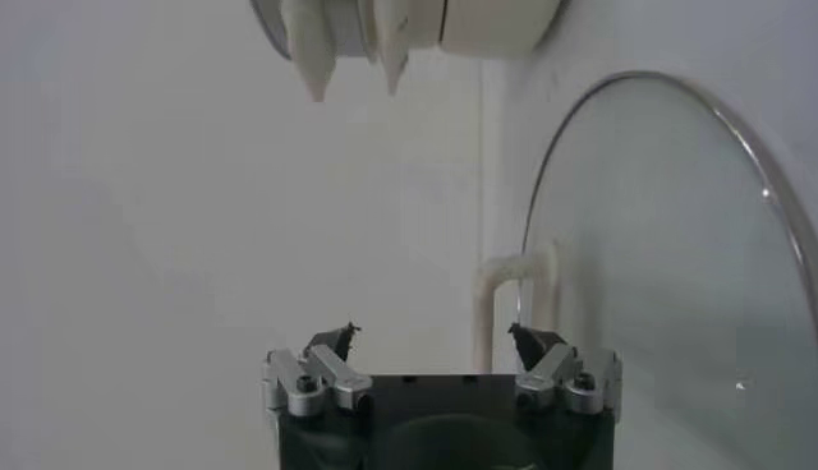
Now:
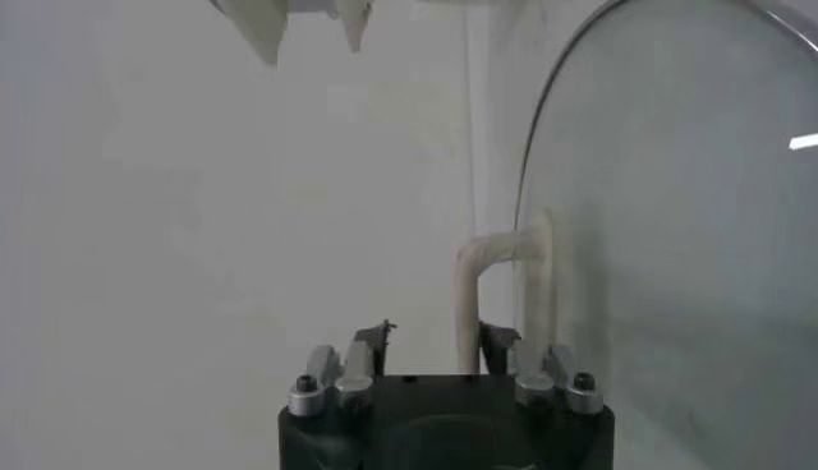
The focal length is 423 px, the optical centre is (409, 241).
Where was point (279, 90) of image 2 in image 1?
[309, 123]
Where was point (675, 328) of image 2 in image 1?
[658, 333]
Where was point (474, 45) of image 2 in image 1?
[489, 92]
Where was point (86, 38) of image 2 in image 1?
[140, 71]
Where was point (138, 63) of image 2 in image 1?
[184, 94]
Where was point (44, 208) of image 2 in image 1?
[87, 220]
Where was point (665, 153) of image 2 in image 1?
[650, 195]
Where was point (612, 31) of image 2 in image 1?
[612, 97]
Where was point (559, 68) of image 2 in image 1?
[567, 121]
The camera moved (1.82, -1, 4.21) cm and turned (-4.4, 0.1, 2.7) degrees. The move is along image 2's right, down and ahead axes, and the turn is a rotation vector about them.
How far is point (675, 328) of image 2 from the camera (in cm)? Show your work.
In image 1: (658, 333)
Lens distortion: small
With the camera's turn undone = (658, 333) rotated by (4.4, -0.1, -2.7) degrees = (657, 288)
Parallax in y = 288 - 328 = -40 px
Pixels from centre = 288 - 241 = 47 px
Depth = (focal length * move down - pixels from centre * move ahead) / parallax = (423 * (-1) - 47 * 4.21) / (-40) = (-423 - 197.87) / (-40) = -620.87 / (-40) = 15.5 cm
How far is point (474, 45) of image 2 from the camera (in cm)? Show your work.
In image 1: (489, 92)
Lens distortion: small
With the camera's turn undone = (489, 92) rotated by (4.4, -0.1, -2.7) degrees = (483, 51)
Parallax in x = 483 - 474 = 9 px, too small to triangulate
Depth ~ 57.3 cm
